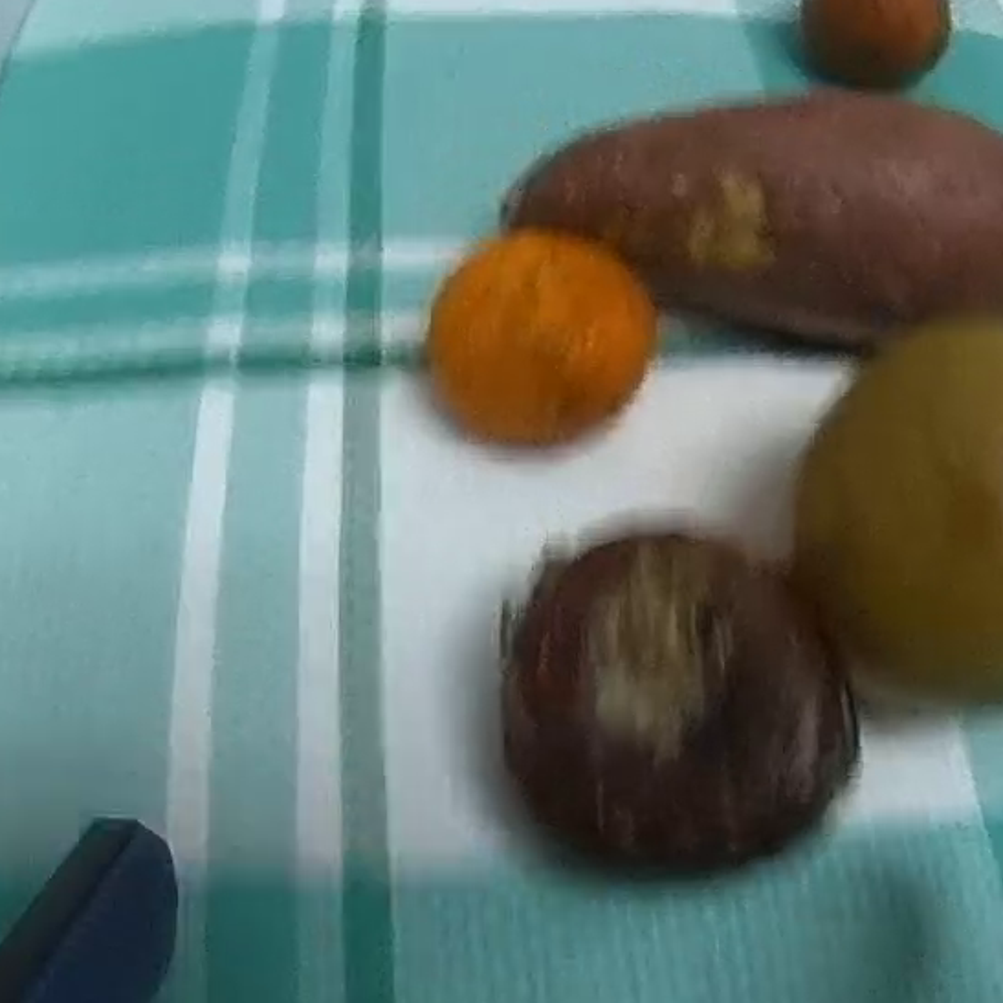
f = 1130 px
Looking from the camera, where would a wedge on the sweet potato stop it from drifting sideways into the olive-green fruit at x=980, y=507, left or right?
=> right
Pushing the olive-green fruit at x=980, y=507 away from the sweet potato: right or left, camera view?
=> right
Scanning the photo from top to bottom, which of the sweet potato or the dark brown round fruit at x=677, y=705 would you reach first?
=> the sweet potato
